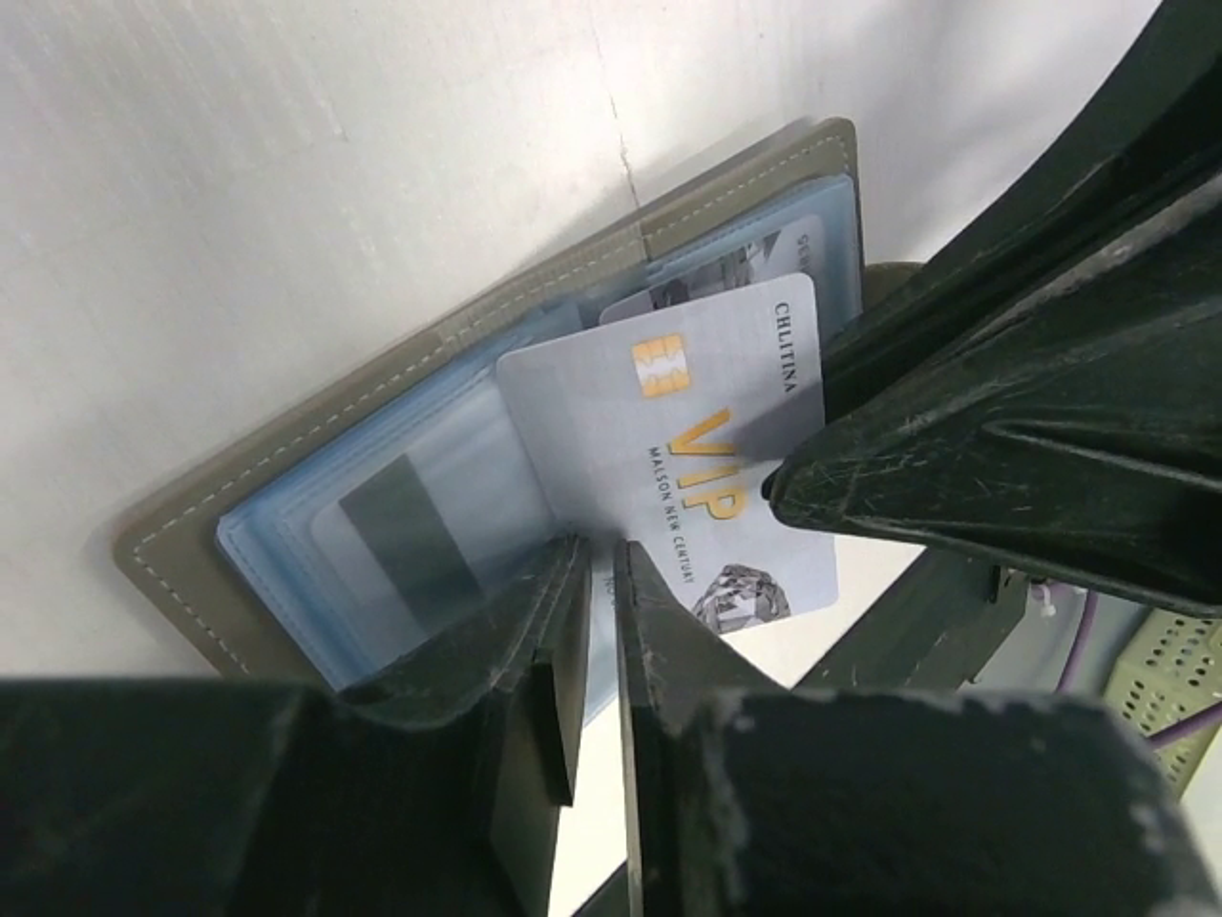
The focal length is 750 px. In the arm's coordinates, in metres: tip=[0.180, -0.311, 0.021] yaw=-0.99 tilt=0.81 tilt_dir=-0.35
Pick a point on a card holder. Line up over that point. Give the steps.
Card holder: pixel (167, 553)
Where the gripper would land: (586, 540)
Error right in the picture ≈ -0.069 m
Error up in the picture ≈ 0.018 m
Picture right, in the arm's axes = (cos(yaw), sin(yaw)) = (cos(-0.99), sin(-0.99)) = (0.549, -0.836)
Picture up, in the arm's axes = (-sin(yaw), cos(yaw)) = (0.836, 0.549)
Move = error right · picture right + error up · picture up = -0.069 · (0.549, -0.836) + 0.018 · (0.836, 0.549) = (-0.023, 0.068) m
Goal = tip + move = (0.180, -0.311) + (-0.023, 0.068) = (0.157, -0.243) m
Distance to move = √((-0.023)² + 0.068²) = 0.072 m
Lined up before the move (within 0.02 m)? 0.072 ≥ 0.02, so no
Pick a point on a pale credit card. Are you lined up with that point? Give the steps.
Pale credit card: pixel (655, 419)
Where the gripper would land: (586, 540)
Error right in the picture ≈ 0.012 m
Error up in the picture ≈ 0.026 m
Picture right, in the arm's axes = (cos(yaw), sin(yaw)) = (cos(-0.99), sin(-0.99)) = (0.549, -0.836)
Picture up, in the arm's axes = (-sin(yaw), cos(yaw)) = (0.836, 0.549)
Move = error right · picture right + error up · picture up = 0.012 · (0.549, -0.836) + 0.026 · (0.836, 0.549) = (0.028, 0.004) m
Goal = tip + move = (0.180, -0.311) + (0.028, 0.004) = (0.208, -0.307) m
Distance to move = √(0.028² + 0.004²) = 0.028 m
Lined up (within 0.02 m)? 0.028 ≥ 0.02, so no
